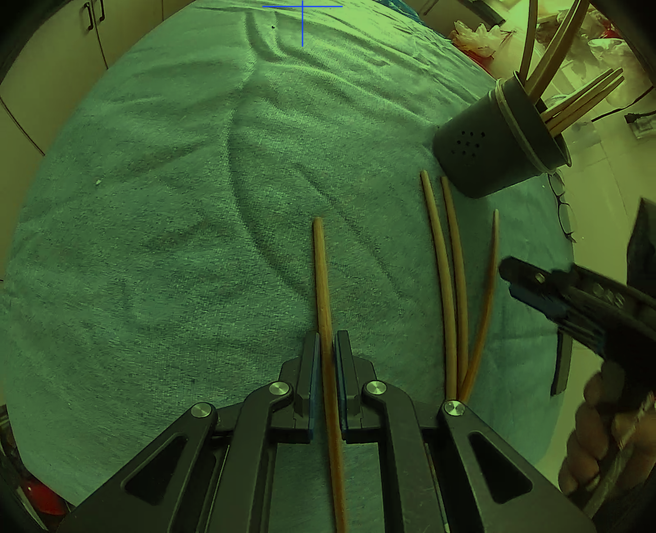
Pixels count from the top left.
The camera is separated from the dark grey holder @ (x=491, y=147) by 132 millimetres.
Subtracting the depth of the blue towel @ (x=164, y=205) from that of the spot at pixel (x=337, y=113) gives 45 millimetres.
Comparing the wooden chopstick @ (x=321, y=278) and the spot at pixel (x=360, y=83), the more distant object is the spot at pixel (x=360, y=83).
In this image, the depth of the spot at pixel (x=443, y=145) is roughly 171 millimetres.
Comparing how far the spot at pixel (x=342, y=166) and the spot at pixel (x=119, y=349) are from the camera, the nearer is the spot at pixel (x=119, y=349).
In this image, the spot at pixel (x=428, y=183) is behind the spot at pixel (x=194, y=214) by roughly 52 millimetres.
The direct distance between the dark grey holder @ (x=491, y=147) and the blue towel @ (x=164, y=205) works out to 209 millimetres.
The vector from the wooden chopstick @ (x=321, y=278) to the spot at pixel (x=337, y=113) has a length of 118 millimetres.
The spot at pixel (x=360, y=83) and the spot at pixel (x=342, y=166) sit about 97 millimetres from each other.
